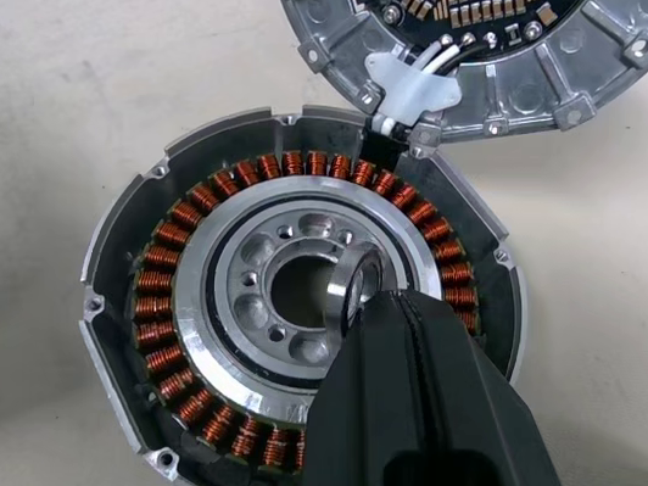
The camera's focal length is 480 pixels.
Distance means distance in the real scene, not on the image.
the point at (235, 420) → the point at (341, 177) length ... 6 cm
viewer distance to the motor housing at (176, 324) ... 10 cm
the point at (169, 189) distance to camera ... 12 cm
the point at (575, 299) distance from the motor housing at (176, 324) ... 11 cm
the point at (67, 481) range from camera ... 11 cm
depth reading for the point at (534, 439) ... 6 cm
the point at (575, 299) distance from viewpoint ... 14 cm
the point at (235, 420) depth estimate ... 10 cm
